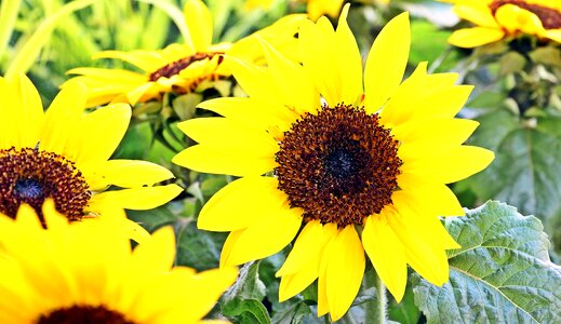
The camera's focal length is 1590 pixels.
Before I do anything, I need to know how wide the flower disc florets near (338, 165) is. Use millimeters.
63 mm
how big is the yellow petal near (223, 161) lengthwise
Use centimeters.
5.3 cm
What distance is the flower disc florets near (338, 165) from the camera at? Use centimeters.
82.5 cm
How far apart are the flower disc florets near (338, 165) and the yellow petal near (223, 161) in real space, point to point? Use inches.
2.4 in
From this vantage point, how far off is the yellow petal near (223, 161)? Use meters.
0.818 m
